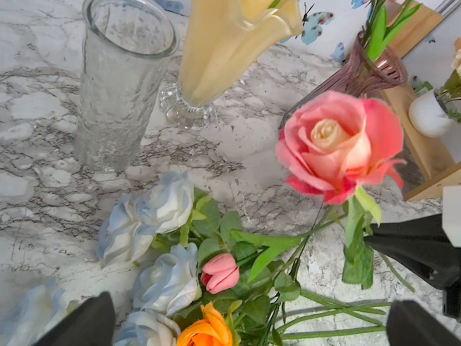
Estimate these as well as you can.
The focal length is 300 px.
The orange bloom @ (206, 340) lies roughly 204 mm from the fingertips.
Relative to the jaws, the side-to-side position of the pink rose @ (341, 136) is 53 mm to the right.
Along where the gripper points, the separation between its tips and the pink rose @ (341, 136) is 93 mm.
In the wrist camera image, pointing straight at the pink rose @ (341, 136) requires the gripper to move up.
